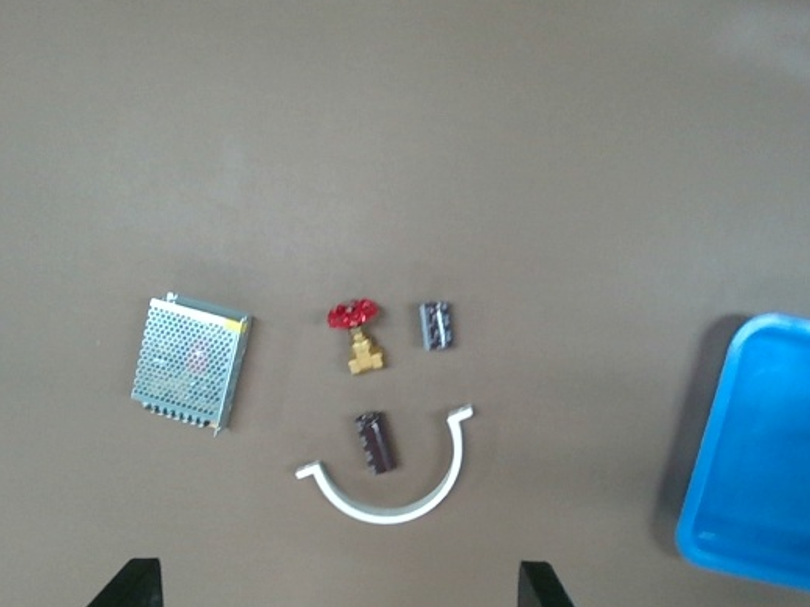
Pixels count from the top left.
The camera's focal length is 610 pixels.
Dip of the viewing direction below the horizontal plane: 87°
